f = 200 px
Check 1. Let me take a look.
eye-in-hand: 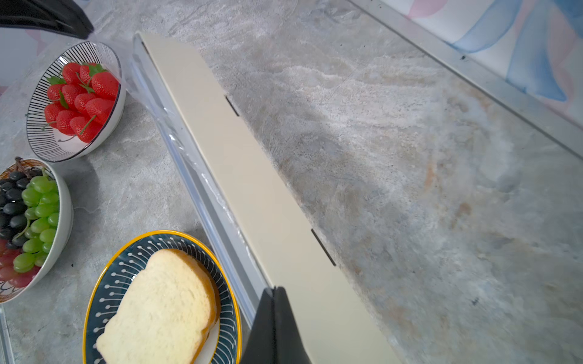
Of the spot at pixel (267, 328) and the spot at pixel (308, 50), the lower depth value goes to the spot at pixel (267, 328).
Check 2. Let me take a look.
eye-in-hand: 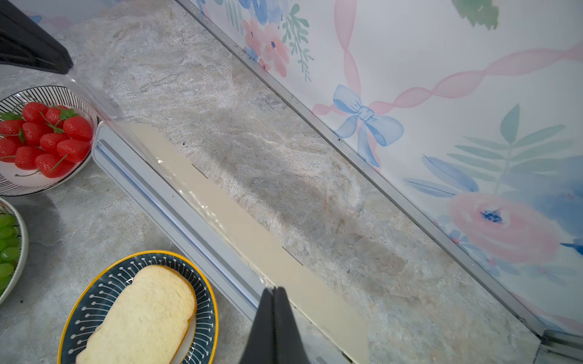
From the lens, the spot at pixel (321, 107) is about 46.2 cm away.
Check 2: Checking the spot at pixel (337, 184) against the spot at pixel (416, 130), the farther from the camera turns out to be the spot at pixel (337, 184).
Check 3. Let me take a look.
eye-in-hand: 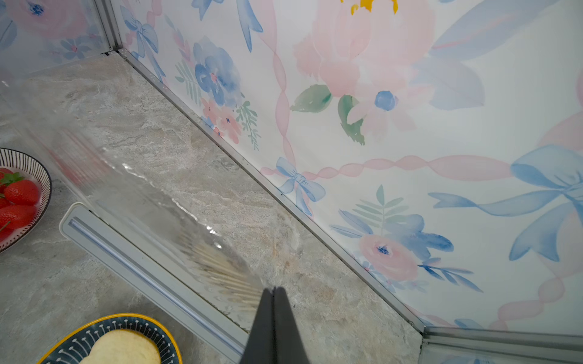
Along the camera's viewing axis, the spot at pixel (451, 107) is 27.7 cm out.
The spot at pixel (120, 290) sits 36.5 cm from the camera.
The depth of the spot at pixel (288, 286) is 47.1 cm.
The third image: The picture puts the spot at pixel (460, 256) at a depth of 39.5 cm.
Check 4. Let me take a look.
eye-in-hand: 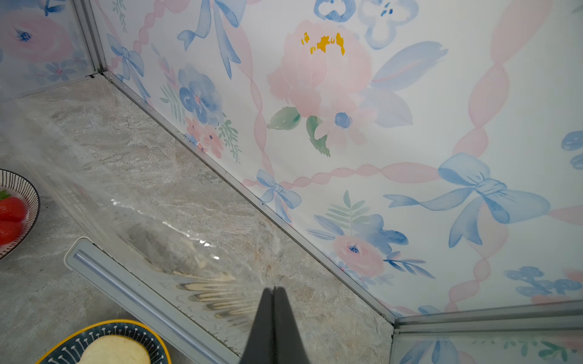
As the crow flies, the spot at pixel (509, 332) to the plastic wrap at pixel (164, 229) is 75.7 cm.
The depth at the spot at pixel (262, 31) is 37.0 cm.
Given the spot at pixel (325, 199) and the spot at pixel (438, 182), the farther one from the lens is the spot at pixel (325, 199).
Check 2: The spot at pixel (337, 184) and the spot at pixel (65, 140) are 50.6 cm apart.
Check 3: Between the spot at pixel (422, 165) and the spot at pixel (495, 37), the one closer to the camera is the spot at pixel (495, 37).
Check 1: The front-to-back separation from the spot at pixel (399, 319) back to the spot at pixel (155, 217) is 8.9 cm.
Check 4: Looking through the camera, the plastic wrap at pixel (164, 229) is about 47.6 cm away.
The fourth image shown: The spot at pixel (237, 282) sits 48.2 cm from the camera.
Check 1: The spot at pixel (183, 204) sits 29.2 cm from the camera.
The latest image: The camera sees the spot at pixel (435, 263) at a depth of 45.9 cm.
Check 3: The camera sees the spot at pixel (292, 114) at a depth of 42.5 cm.
